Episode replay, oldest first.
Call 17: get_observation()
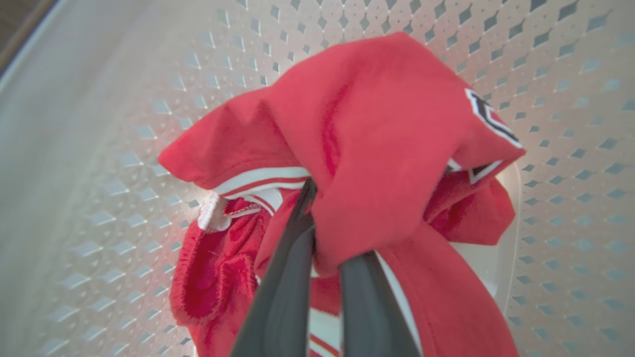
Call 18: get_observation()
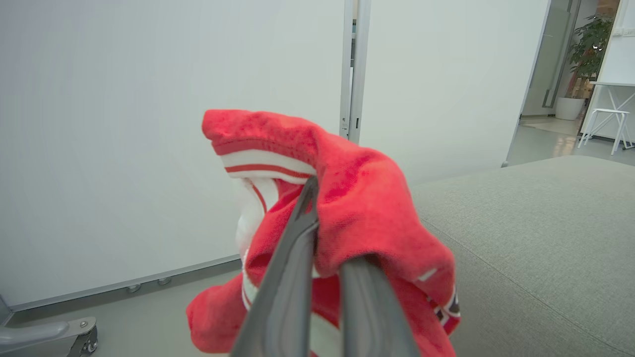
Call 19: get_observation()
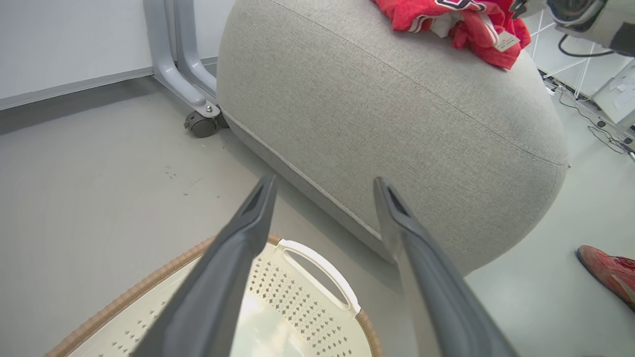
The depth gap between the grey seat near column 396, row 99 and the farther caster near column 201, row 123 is 24.6 centimeters.
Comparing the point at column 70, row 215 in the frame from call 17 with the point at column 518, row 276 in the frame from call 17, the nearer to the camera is the point at column 70, row 215 in the frame from call 17.
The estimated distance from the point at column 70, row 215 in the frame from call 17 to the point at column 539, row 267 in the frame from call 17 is 23.7 centimeters.
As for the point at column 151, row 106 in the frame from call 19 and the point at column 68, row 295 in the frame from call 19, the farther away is the point at column 151, row 106 in the frame from call 19.
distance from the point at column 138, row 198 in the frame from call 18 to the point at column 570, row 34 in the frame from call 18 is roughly 597.2 centimeters
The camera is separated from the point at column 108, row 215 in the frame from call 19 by 38.4 centimeters.
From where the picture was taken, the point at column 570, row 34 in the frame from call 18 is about 370.4 centimeters away.
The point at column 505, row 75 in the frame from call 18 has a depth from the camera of 104.4 centimeters.
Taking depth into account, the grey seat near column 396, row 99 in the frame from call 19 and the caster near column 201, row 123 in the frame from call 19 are 42.9 centimeters apart.
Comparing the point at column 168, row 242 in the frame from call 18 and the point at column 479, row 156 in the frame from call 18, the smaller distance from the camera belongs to the point at column 168, row 242 in the frame from call 18.
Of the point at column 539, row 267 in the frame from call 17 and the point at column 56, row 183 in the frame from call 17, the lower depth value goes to the point at column 56, row 183 in the frame from call 17.
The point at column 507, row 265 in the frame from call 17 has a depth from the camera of 16.4 centimeters.
